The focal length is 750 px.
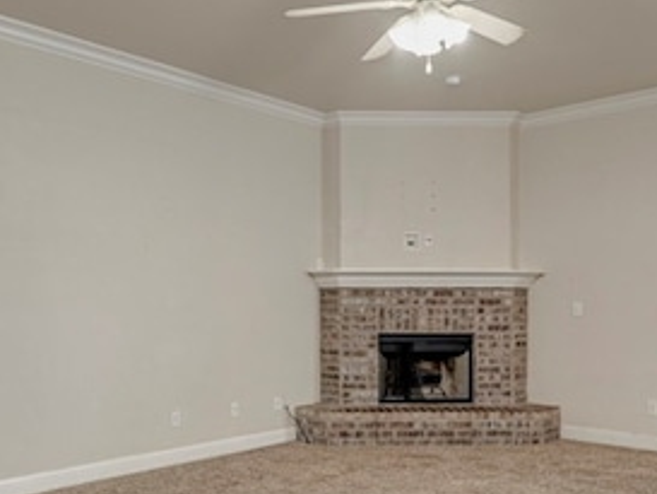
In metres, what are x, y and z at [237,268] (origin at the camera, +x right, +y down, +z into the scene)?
(-0.75, 0.18, 6.06)

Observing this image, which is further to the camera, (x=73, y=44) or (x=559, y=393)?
(x=559, y=393)

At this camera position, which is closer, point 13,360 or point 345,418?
point 13,360

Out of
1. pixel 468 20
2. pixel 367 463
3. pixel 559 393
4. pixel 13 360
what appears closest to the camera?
pixel 468 20

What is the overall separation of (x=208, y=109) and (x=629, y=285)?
3.70 metres

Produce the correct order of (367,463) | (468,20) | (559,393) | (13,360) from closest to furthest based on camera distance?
(468,20) → (13,360) → (367,463) → (559,393)

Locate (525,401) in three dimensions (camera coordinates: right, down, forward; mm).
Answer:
(1749, 1382, 6795)

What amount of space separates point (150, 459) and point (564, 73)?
4122 mm

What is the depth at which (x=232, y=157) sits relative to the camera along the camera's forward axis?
6.09 meters

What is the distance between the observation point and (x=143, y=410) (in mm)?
5242

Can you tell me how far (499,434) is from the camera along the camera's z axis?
246 inches

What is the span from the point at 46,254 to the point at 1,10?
1.48 m

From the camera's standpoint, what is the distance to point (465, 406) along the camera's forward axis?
664 centimetres

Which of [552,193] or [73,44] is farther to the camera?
[552,193]

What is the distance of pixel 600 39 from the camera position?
499 cm

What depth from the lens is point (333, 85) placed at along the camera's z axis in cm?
595

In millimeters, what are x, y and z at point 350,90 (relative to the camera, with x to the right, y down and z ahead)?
(162, -1244, 6091)

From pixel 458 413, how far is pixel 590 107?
282 cm

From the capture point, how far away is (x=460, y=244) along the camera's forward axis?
6871 millimetres

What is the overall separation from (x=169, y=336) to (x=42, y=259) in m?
1.17

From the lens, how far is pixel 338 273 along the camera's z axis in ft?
21.7

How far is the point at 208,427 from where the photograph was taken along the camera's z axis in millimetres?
5718

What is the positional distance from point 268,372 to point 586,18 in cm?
356
